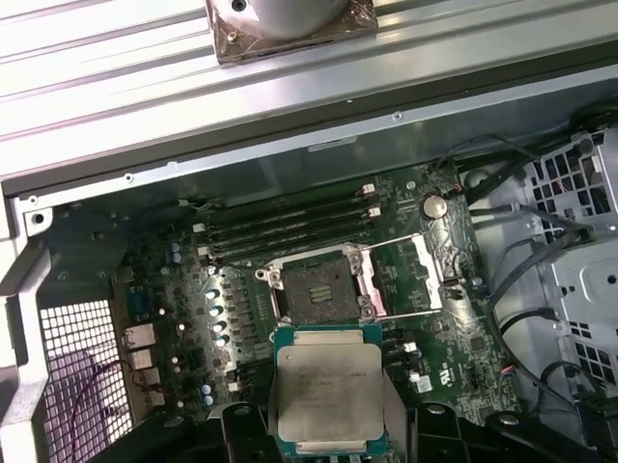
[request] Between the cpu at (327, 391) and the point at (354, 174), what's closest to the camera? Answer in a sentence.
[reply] Between the cpu at (327, 391) and the point at (354, 174), the one that comes first in depth is the cpu at (327, 391).
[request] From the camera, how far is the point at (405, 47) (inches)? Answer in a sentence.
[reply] The distance between the lens and the point at (405, 47) is 14.6 in.
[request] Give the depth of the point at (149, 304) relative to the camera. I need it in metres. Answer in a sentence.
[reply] The point at (149, 304) appears at a camera distance of 0.332 m.
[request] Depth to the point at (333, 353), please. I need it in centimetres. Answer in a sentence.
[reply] The range from the camera to the point at (333, 353) is 15.6 cm.
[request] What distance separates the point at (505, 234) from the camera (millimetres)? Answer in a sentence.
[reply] The distance from the camera to the point at (505, 234) is 347 mm.
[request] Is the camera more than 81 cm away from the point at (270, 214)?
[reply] No.
